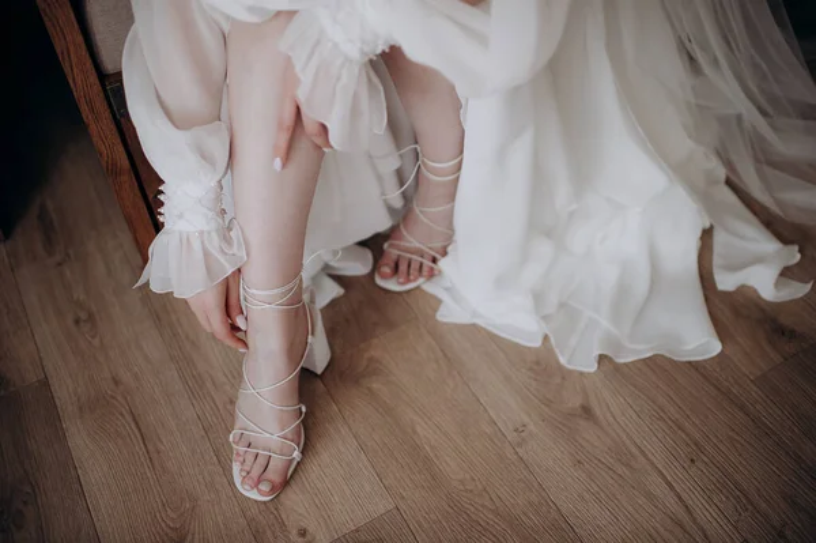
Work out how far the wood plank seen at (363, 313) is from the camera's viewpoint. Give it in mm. 1348
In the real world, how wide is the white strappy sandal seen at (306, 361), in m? 0.088
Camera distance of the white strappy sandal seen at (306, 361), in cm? 127.0
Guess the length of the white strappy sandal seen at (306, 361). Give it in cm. 26.6
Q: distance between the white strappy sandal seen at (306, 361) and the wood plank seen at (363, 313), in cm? 11.4
